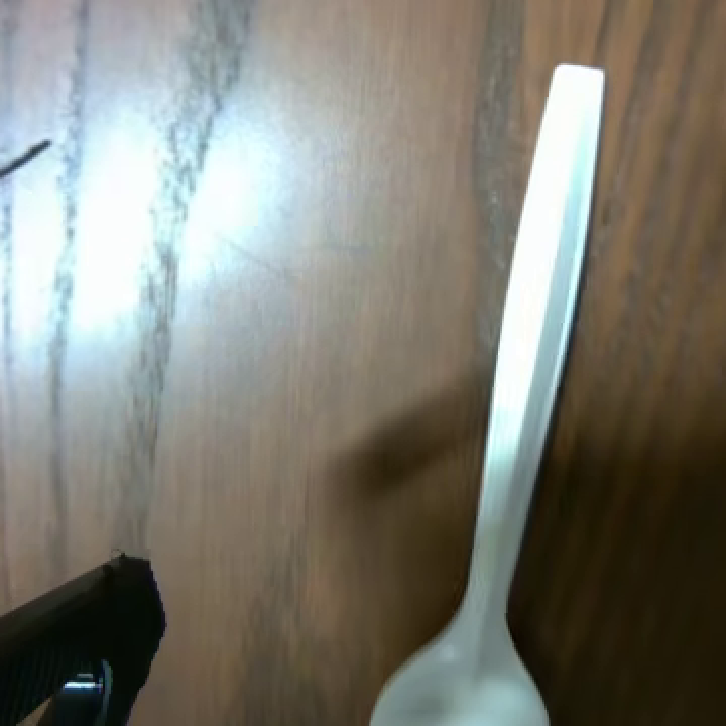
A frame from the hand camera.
**Question:** Estimate how much forward motion is left before the fingertips come level with the white spoon. Roughly is fine.
**Answer:** Approximately 22 millimeters

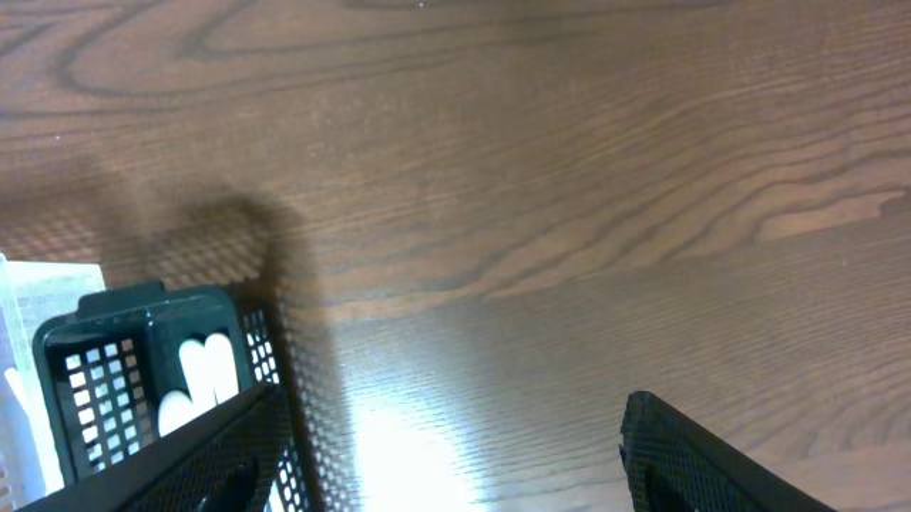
**Question:** Estimate how much forward motion is left before the fingertips come level with the black basket at pixel (106, 347). Roughly is fine.
**Answer:** Approximately 197 millimeters

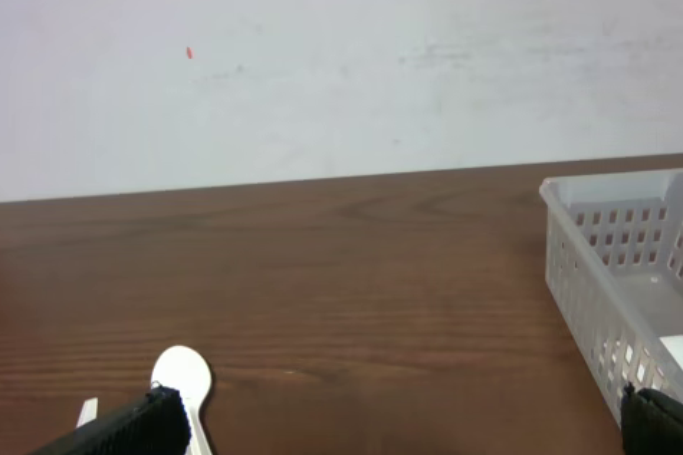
**Question:** Estimate how much forward motion is left before the fingertips come level with the white spoon. Roughly is fine.
**Answer:** Approximately 183 millimeters

